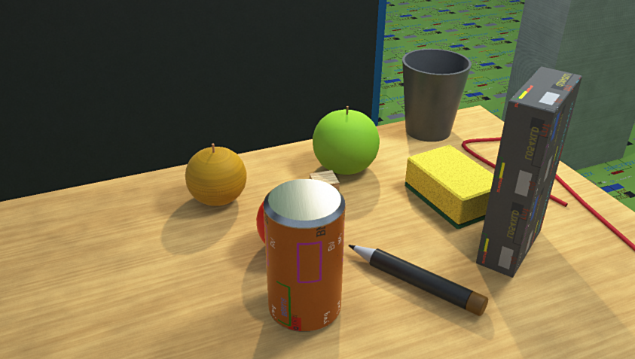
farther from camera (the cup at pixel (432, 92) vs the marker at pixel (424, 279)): the cup
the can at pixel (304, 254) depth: 47 centimeters
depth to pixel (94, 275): 58 centimeters
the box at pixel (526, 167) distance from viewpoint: 52 centimeters
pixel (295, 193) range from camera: 49 centimeters
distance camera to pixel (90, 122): 104 centimeters
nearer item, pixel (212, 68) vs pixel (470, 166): pixel (470, 166)
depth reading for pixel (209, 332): 52 centimeters
